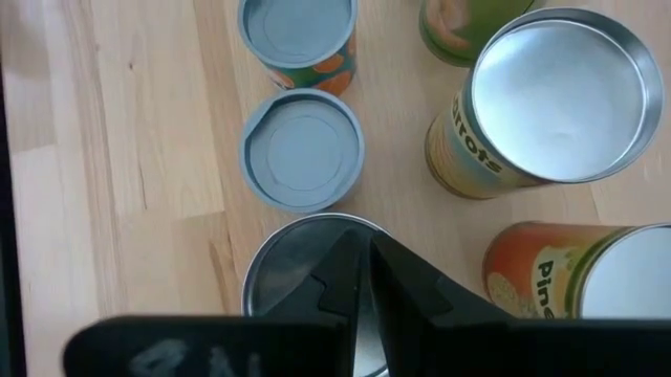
### If this image were split down the middle into two tiles, which tile would lack the silver-topped can seen at (548,120), right or left?
left

### Were the silver-topped can seen at (548,120) dragged directly toward the gripper, would it drift right or left in this view?
left

